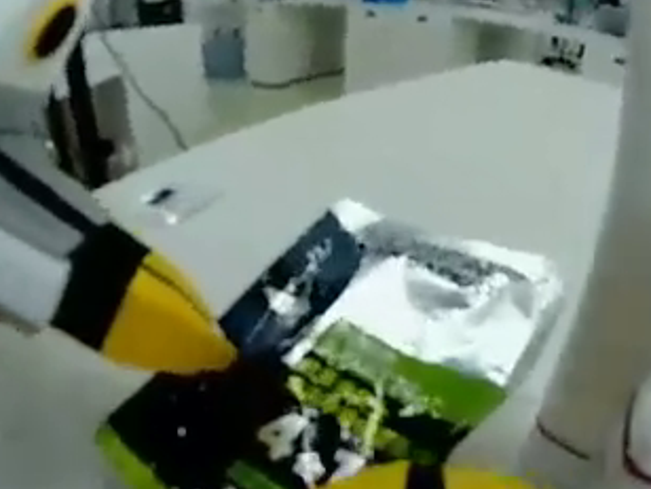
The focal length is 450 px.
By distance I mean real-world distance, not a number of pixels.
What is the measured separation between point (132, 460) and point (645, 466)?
16.3 cm

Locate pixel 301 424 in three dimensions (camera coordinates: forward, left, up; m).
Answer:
(0.141, 0.010, -0.060)

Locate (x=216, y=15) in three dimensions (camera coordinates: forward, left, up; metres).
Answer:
(3.461, 1.051, 1.979)

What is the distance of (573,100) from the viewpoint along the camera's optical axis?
0.61 metres

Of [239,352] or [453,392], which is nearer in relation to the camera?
[453,392]

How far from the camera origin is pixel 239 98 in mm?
3148

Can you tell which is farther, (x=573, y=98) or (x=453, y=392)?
(x=573, y=98)

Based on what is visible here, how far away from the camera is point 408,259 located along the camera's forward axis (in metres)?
0.18

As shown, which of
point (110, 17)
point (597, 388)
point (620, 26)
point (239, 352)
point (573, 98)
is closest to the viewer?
point (597, 388)

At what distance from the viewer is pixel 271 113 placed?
278.4 cm

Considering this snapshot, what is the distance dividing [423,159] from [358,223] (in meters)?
0.22

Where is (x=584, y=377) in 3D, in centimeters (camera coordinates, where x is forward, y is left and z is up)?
(9.7, -6.6, -3.5)

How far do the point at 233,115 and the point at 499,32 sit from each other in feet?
6.10

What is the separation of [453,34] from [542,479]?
8.406 ft

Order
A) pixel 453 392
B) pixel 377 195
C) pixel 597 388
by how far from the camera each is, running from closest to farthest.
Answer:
pixel 597 388 < pixel 453 392 < pixel 377 195

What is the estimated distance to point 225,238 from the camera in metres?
0.30

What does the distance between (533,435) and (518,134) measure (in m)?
0.41

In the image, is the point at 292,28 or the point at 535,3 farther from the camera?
the point at 535,3

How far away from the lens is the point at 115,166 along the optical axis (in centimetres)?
176.7

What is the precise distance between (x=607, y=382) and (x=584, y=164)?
373 mm

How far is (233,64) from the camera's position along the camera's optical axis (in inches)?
143.08

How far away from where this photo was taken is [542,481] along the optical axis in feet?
0.39

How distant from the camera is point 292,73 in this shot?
132.72 inches
